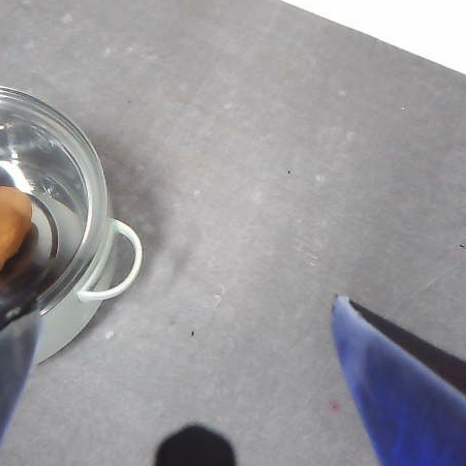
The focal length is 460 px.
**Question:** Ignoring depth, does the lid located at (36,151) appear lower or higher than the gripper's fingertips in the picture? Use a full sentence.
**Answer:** The lid located at (36,151) is higher in the picture.

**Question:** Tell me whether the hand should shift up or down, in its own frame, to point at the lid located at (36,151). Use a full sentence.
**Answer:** In gripper coordinates, pointing straight at the lid located at (36,151) requires the gripper to move down.

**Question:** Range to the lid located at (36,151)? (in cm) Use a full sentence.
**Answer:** The range from the camera to the lid located at (36,151) is 44.1 cm.

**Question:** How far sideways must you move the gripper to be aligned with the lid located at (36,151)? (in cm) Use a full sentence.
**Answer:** The left/right displacement of the lid located at (36,151) relative to the tool tip is 14.2 cm to the left.

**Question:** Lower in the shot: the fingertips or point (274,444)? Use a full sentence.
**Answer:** In the shot, point (274,444) appears lower than the fingertips.

